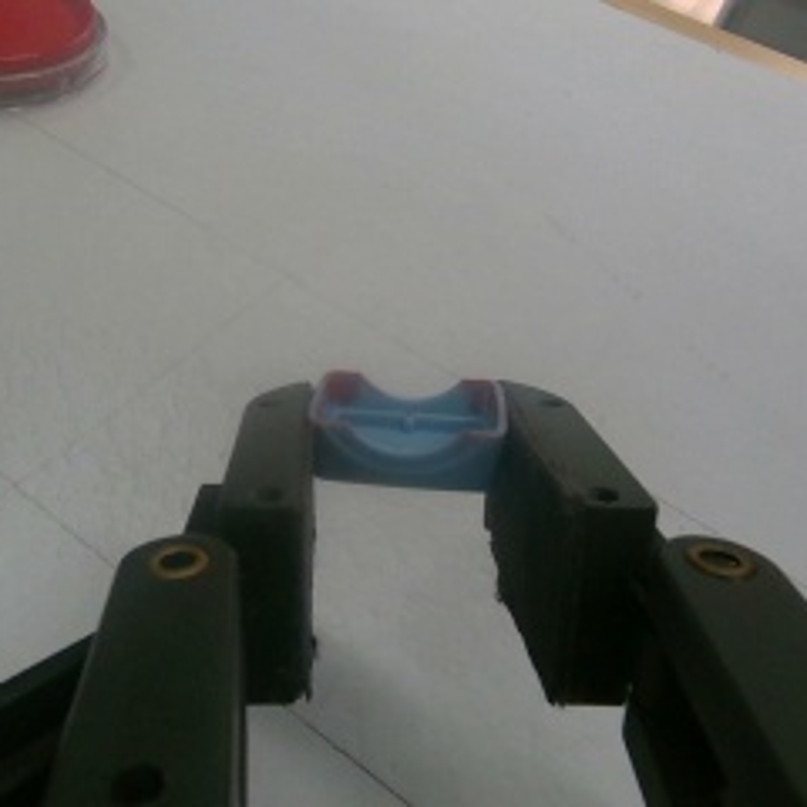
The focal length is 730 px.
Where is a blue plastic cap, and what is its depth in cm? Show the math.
Position in the image: (408, 432)
Edge pixels: (309, 424), (507, 439)
Apparent size = sqrt((507 - 309)^2 + (439 - 424)^2) = 199 px
Real size: about 2.4 cm
Distance = focal length * real size / apparent size = 730 * 2.4 / 199 = 8.8 cm
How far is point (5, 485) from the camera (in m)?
0.150
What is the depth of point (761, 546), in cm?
17.0
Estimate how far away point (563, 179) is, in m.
0.261
